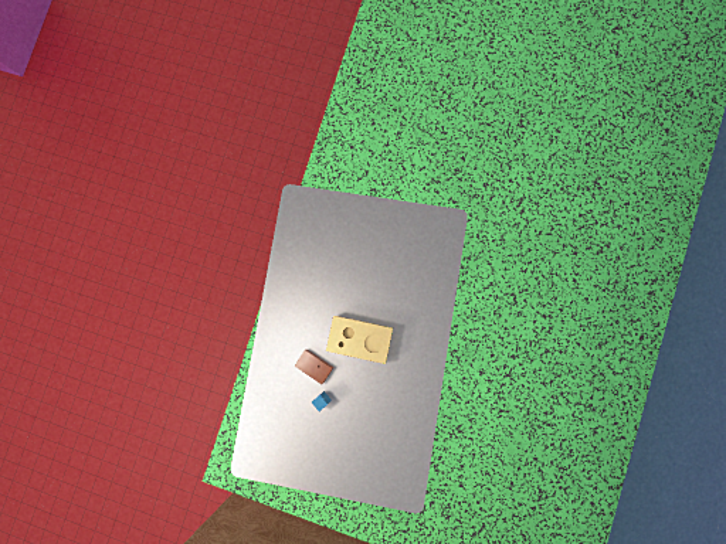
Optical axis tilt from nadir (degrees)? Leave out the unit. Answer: 7
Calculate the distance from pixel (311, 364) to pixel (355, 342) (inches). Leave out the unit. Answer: 4
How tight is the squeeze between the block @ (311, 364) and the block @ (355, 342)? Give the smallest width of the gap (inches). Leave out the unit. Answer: 1
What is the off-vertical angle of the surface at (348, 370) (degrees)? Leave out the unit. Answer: 90
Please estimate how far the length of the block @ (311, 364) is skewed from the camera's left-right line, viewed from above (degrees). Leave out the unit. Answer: 33
